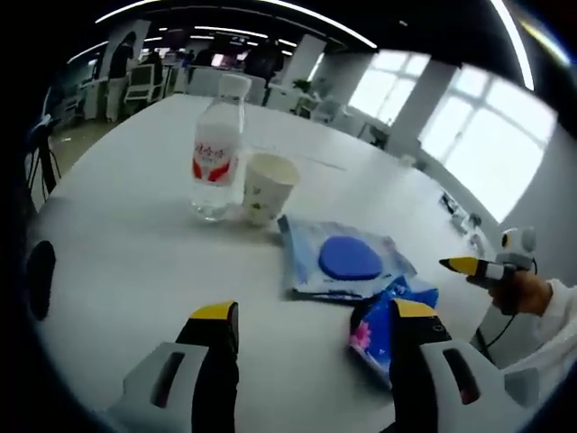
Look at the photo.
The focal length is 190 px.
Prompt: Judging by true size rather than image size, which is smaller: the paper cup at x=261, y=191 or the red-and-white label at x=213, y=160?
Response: red-and-white label

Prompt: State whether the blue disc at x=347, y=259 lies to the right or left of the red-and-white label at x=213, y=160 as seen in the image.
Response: right

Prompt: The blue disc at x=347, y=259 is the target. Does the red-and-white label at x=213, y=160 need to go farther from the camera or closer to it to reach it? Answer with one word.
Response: farther

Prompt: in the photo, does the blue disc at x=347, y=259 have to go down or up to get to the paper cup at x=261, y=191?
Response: up

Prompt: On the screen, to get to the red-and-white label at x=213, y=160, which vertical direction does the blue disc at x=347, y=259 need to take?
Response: up

